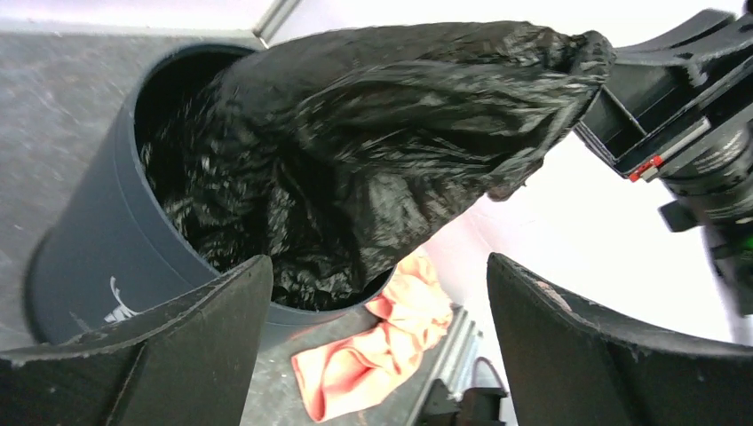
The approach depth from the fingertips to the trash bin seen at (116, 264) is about forty millimetres.
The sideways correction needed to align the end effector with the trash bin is one hundred fifty-five millimetres left.
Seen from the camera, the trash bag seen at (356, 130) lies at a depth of one hundred ninety-nine millimetres.
